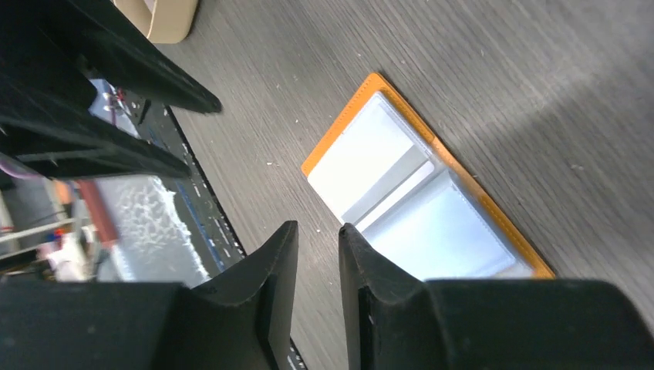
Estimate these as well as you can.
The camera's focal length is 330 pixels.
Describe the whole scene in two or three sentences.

A flat, rectangular item with an orange border and white and pale grey areas inside lies on a grey wood-grain surface. Black gripper fingers reach in from the bottom edge, and more dark pointed parts extend from the upper left. Past the table's edge on the left is a blurry, cluttered background, and part of a tan object shows at the top left.

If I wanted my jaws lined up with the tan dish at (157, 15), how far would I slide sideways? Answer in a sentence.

The sideways correction needed to align the end effector with the tan dish at (157, 15) is 0.149 m to the left.

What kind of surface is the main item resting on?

It is on a grey tabletop with a wood-grain look.

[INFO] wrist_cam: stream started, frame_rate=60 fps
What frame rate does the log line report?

60 fps

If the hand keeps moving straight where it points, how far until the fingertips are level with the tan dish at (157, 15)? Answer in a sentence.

The fingertips would come level with the tan dish at (157, 15) after a forward move of 0.238 m.

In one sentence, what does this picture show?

It shows a close view of a grey tabletop with an orange-edged, white rectangular item on it and black gripper fingers in the foreground.

